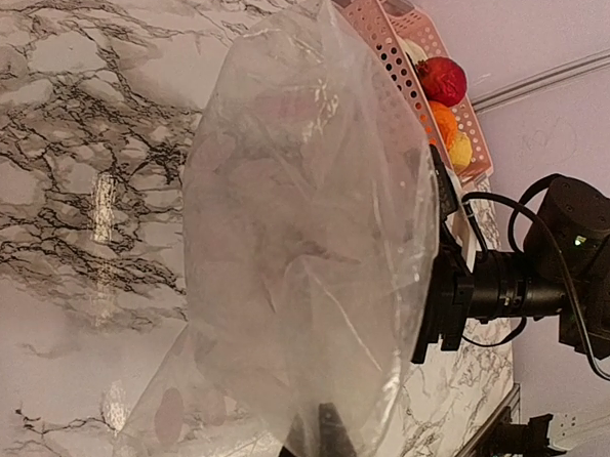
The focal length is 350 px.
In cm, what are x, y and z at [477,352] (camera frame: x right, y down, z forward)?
(29.6, 21.4, 51.9)

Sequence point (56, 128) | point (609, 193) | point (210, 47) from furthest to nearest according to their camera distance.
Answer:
point (609, 193), point (210, 47), point (56, 128)

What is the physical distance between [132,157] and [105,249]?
0.066m

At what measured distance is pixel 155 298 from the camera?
20.5cm

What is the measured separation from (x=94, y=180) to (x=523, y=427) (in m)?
0.745

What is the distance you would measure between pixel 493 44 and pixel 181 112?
2.111 feet

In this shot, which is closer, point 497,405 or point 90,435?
point 90,435

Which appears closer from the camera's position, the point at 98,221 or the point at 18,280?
the point at 18,280

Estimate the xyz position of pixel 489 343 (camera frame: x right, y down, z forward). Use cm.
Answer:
(35.1, 21.9, 56.9)

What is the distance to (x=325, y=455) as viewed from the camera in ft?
0.209

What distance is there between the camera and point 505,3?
45.1 centimetres

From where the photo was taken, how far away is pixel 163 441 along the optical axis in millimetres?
183

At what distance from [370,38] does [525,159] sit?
577mm

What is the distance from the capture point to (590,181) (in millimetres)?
601

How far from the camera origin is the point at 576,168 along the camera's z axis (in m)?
0.627

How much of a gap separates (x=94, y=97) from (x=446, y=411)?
54.1 centimetres

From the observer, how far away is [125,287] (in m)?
0.193

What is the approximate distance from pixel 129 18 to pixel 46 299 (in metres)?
0.222

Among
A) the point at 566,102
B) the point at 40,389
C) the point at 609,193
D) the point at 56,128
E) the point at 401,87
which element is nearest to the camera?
the point at 40,389

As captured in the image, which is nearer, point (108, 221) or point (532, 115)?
point (108, 221)

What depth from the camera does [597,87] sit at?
576 millimetres

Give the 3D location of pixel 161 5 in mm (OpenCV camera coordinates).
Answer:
(-128, -198, 246)

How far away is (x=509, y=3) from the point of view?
45.0 centimetres
